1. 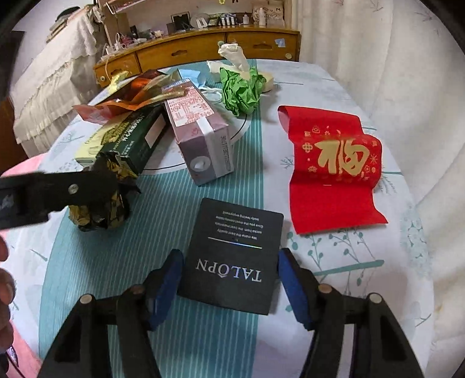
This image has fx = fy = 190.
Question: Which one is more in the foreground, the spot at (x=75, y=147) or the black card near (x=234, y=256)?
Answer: black card near (x=234, y=256)

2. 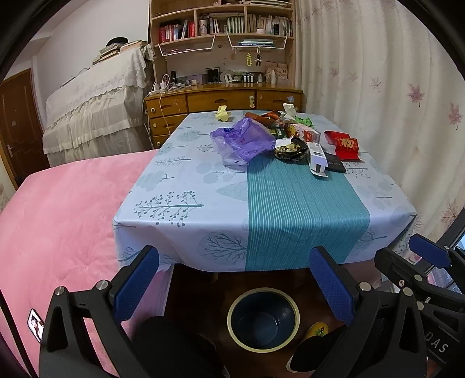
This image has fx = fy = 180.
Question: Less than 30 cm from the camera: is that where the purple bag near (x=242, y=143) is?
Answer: Nope.

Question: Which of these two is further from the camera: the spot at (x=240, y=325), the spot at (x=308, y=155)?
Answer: spot at (x=240, y=325)

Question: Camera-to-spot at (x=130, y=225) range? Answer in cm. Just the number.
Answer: 27.1

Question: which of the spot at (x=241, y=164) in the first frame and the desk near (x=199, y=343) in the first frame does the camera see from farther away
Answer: spot at (x=241, y=164) in the first frame

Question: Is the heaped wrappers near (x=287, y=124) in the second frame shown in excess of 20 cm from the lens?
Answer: Yep.

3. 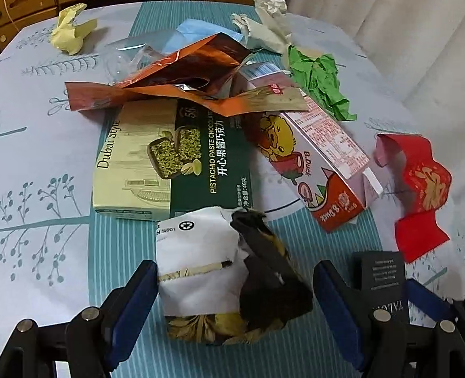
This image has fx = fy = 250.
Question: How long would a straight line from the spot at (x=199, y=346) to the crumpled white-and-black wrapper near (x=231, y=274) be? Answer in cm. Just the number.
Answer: 6.2

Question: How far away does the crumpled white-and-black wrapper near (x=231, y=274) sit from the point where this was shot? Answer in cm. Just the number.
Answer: 10.9

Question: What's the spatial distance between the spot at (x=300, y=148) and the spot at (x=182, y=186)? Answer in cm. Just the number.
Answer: 8.0

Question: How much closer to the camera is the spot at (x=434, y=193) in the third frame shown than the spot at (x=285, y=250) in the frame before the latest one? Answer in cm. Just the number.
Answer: 11.4

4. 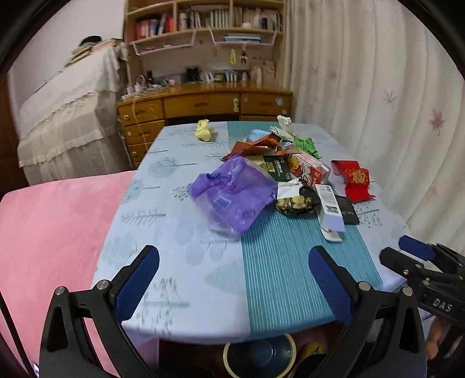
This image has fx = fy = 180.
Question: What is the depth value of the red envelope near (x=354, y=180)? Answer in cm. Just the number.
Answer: 34.1

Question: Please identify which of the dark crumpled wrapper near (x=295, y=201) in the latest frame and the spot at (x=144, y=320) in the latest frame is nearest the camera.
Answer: spot at (x=144, y=320) in the latest frame

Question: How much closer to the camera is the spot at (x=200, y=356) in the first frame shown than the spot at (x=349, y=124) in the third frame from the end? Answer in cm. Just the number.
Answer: 53.3

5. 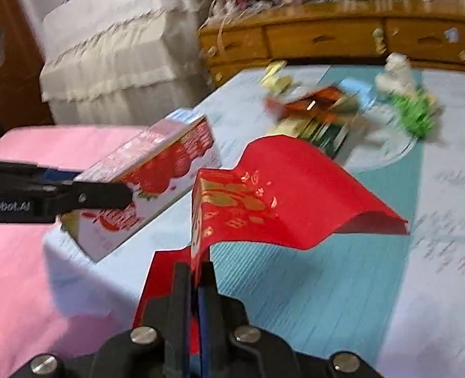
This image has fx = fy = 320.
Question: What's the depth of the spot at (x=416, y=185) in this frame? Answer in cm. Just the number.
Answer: 34.2

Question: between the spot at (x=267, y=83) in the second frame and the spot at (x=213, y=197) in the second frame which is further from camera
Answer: spot at (x=267, y=83) in the second frame

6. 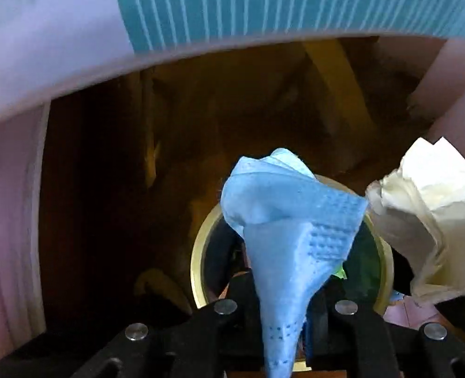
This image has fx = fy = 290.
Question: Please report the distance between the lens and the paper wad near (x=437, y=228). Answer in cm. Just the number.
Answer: 10.7

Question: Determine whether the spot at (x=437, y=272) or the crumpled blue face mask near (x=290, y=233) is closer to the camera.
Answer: crumpled blue face mask near (x=290, y=233)

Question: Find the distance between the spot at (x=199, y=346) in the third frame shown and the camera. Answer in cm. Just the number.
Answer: 12.8

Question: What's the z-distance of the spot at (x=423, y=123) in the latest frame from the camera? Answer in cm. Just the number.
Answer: 58.5

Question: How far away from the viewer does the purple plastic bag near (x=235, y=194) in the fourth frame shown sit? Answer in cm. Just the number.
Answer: 30.2

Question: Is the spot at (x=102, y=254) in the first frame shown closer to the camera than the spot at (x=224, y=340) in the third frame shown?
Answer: Nope.

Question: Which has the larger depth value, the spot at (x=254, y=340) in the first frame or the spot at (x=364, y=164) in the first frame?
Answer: spot at (x=364, y=164) in the first frame

